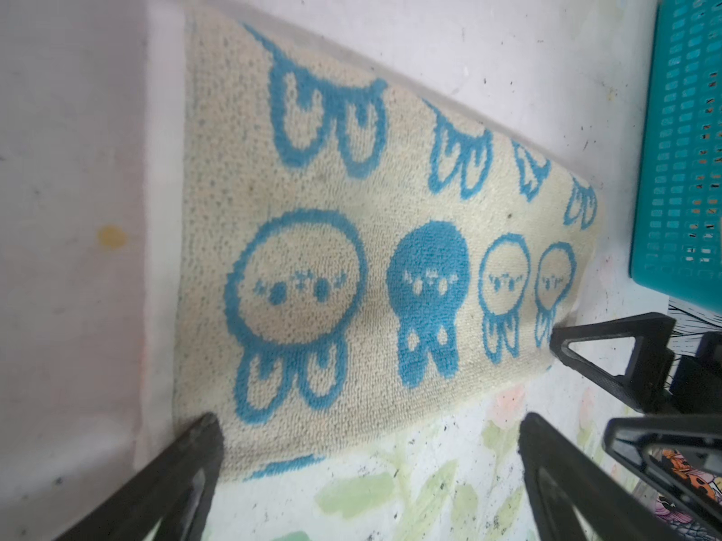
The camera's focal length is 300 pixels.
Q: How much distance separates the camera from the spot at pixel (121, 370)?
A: About 3.5 inches.
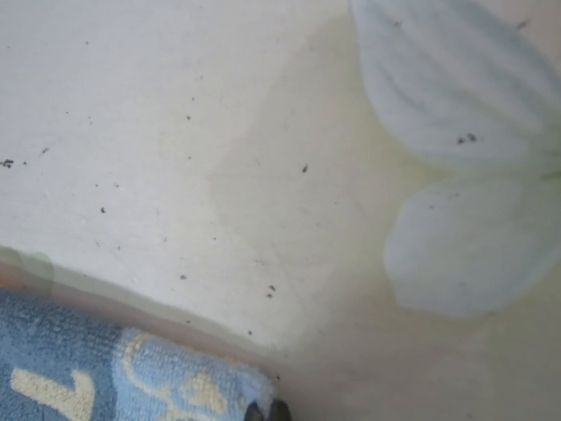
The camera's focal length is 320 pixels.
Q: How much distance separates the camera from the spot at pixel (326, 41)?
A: About 3.7 inches.
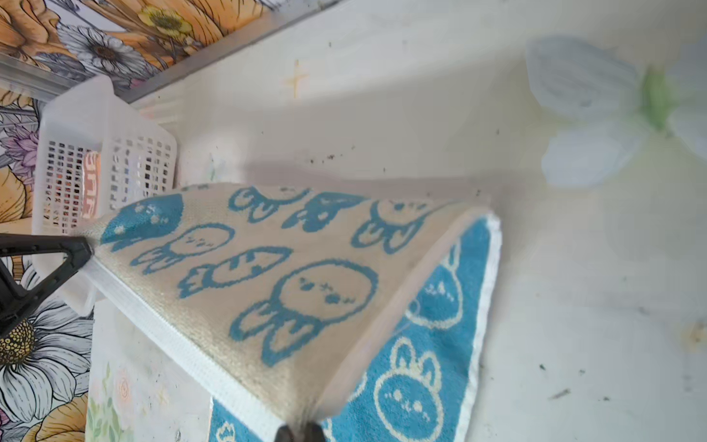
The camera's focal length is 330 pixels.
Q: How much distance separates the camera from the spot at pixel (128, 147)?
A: About 14.0 inches.
